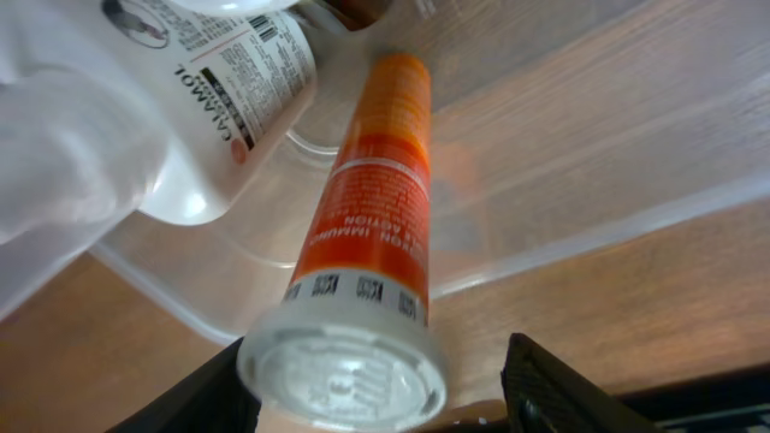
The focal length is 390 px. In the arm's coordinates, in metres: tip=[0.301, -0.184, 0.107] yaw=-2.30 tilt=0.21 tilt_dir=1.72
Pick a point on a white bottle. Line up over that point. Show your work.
White bottle: at (157, 94)
Spot straight below the gripper: (417, 149)
Offset right in the image ≈ -0.051 m
Offset up in the image ≈ 0.056 m
Image right, in the arm's axes = (cos(yaw), sin(yaw)) = (cos(-2.30), sin(-2.30)) = (-0.666, -0.746)
Image up, in the arm's axes = (-sin(yaw), cos(yaw)) = (0.746, -0.666)
Move = offset right * image right + offset up * image up = -0.051 * (-0.666, -0.746) + 0.056 * (0.746, -0.666) = (0.076, 0.001) m
New position = tip + move = (0.301, -0.184) + (0.076, 0.001) = (0.377, -0.183) m
Distance to move = sqrt(0.076^2 + 0.001^2) = 0.076 m
Lined up before moving (within 0.02 m)? 0.076 >= 0.02, so no
